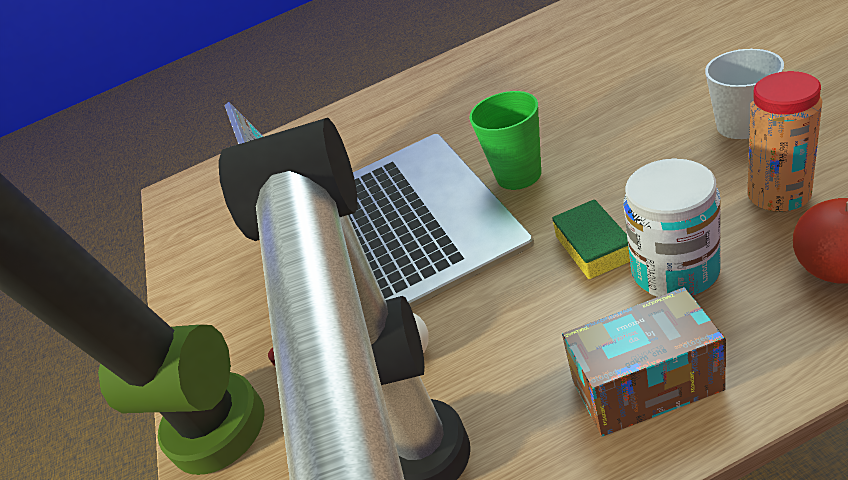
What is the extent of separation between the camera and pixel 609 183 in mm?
863

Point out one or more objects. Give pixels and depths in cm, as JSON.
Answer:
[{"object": "cup", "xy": [511, 143], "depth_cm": 84.5}, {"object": "jar", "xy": [673, 227], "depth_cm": 63.2}]

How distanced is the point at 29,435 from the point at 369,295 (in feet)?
5.59

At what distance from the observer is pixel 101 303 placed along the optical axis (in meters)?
0.56

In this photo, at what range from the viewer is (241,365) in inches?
31.78

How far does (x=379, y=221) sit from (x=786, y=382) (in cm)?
51.8

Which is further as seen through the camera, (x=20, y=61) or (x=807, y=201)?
(x=20, y=61)

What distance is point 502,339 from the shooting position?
0.72 m

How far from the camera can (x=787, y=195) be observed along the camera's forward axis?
28.52 inches

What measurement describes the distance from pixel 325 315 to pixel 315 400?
48mm

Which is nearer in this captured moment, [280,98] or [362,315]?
[362,315]

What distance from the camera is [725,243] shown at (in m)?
0.74

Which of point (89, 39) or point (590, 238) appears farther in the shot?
point (89, 39)

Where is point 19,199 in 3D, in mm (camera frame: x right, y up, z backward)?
(-296, 30, -496)

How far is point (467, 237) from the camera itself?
0.84m

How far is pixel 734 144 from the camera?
85.1 centimetres

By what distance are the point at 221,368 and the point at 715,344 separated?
18.24 inches

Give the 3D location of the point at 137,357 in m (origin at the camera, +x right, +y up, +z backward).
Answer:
(-0.255, -0.105, -0.605)
